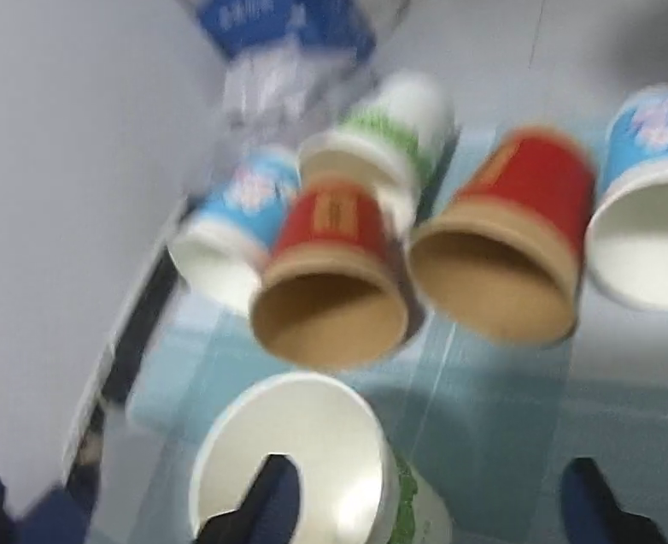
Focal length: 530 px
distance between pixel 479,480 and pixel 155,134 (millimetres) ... 1128
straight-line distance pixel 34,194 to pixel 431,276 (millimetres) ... 949
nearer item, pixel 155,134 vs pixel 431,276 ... pixel 431,276
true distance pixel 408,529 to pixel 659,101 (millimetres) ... 201
